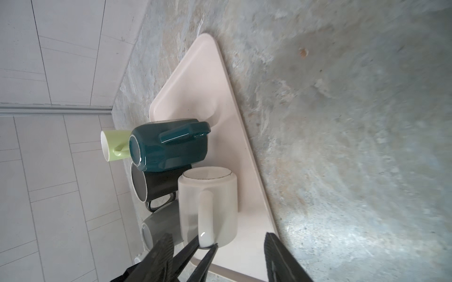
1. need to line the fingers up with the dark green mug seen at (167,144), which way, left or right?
left
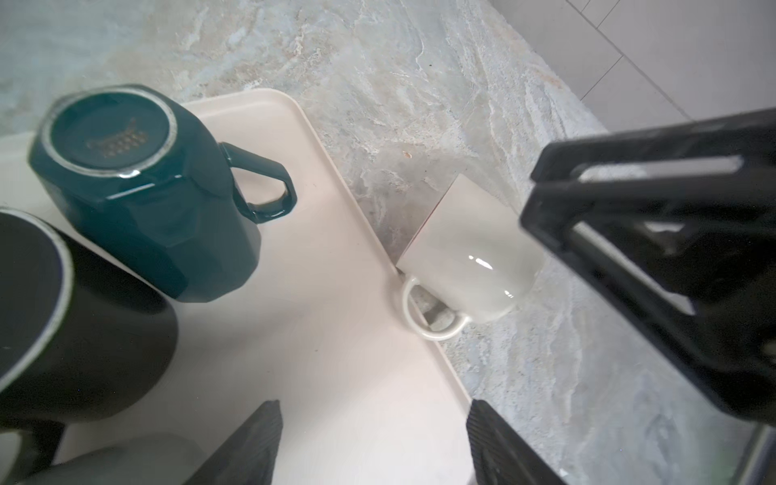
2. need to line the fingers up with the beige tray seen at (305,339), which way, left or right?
left
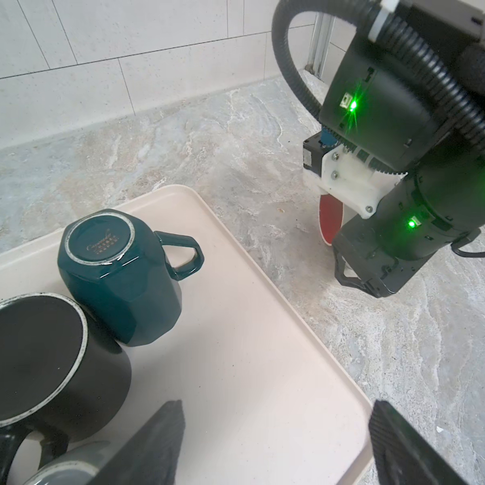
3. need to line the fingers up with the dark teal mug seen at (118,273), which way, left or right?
left
